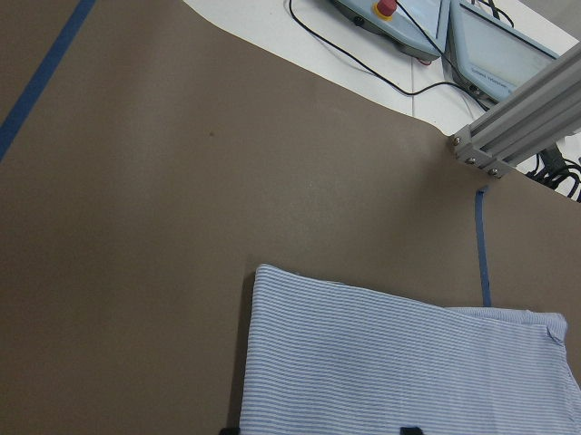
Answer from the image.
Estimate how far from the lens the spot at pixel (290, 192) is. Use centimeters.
Depth: 34.0 centimeters.
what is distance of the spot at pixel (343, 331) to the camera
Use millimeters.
Looks like 306 millimeters.
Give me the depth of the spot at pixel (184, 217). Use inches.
Roughly 11.5 inches.
